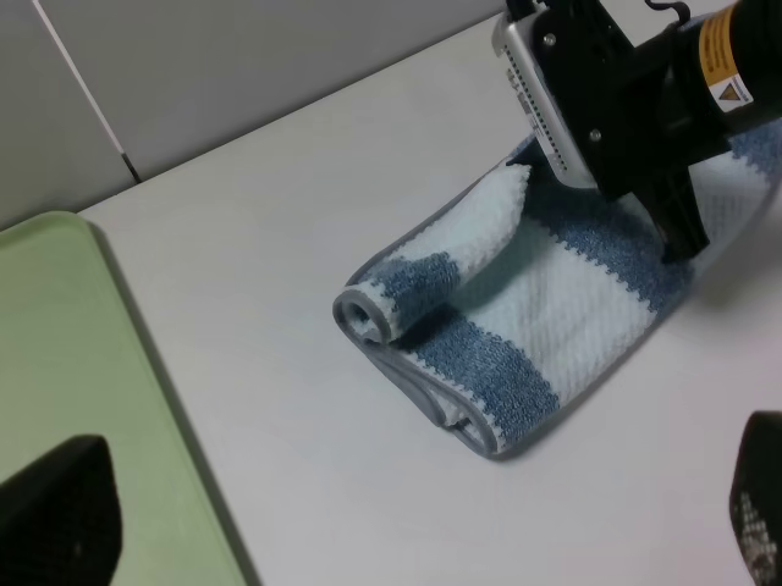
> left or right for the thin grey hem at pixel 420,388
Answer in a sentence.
The thin grey hem at pixel 420,388 lies to the gripper's right.
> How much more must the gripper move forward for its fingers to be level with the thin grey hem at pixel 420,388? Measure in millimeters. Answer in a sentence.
Along where the gripper points, the separation between its tips and the thin grey hem at pixel 420,388 is 291 mm.
